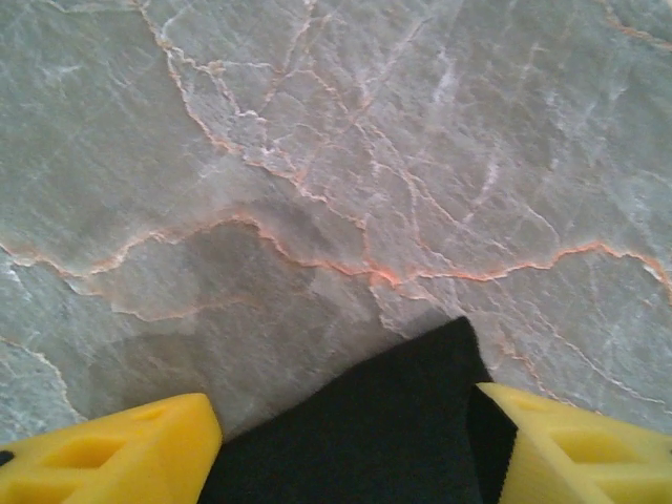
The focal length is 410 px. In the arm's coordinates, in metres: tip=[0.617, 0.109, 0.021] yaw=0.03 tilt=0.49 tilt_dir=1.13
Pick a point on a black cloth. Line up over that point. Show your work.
Black cloth: pixel (381, 436)
Going straight down, the gripper lands at: (336, 405)
Gap right in the picture: about 0.010 m
Gap up in the picture: about -0.008 m
Picture right, in the arm's axes = (cos(yaw), sin(yaw)) = (cos(0.03), sin(0.03)) = (1.000, 0.030)
Picture up, in the arm's axes = (-sin(yaw), cos(yaw)) = (-0.030, 1.000)
Move = gap right * picture right + gap up * picture up = 0.010 * (1.000, 0.030) + (-0.008) * (-0.030, 1.000) = (0.010, -0.008) m
Goal = tip + move = (0.617, 0.109) + (0.010, -0.008) = (0.627, 0.101) m
Length of the move = sqrt(0.010^2 + (-0.008)^2) = 0.013 m
Lined up before moving (within 0.02 m)? 0.013 < 0.02, so yes
